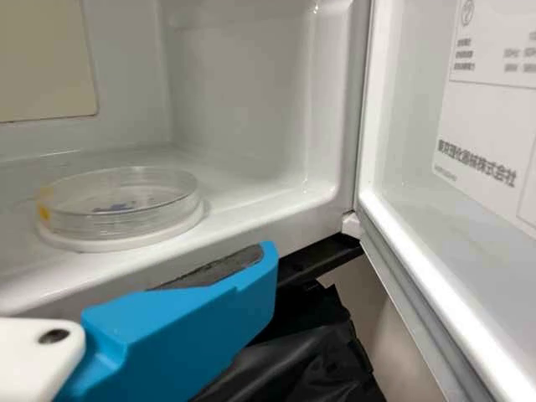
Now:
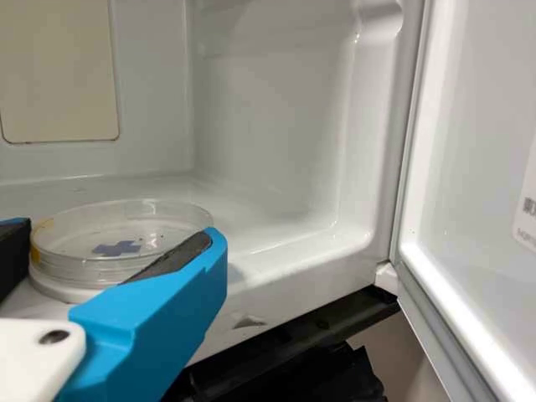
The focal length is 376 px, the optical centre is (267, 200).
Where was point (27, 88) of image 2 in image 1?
[6, 68]
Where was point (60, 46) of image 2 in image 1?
[35, 25]
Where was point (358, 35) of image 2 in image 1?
[316, 6]
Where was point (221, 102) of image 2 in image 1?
[195, 74]
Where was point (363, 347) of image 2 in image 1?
[333, 285]
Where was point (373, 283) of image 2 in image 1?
[340, 231]
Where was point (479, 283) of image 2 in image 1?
[416, 216]
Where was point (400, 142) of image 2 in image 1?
[358, 104]
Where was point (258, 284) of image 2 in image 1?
[238, 234]
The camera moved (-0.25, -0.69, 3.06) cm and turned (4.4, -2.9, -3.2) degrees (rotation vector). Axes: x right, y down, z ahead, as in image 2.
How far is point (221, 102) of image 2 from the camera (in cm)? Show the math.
Match in image 1: (195, 74)
Lens distortion: small
Without the rotation = (195, 74) rotated by (-4.4, 2.9, 3.2) degrees = (222, 103)
Parallax in x = 222 - 221 = 1 px, too small to triangulate
Depth ≈ 36.7 cm
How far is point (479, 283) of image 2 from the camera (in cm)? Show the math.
Match in image 1: (416, 216)
Lens distortion: small
Without the rotation = (416, 216) rotated by (-4.4, 2.9, 3.2) degrees = (438, 255)
Parallax in x = 438 - 479 = -41 px
Pixels from centre = 438 - 267 = 171 px
Depth = (focal length * move right - pixels from centre * move ahead) / parallax = (376 * (-0.25) - 171 * 3.06) / (-41) = (-94 - 523.26) / (-41) = -617.26 / (-41) = 15.1 cm
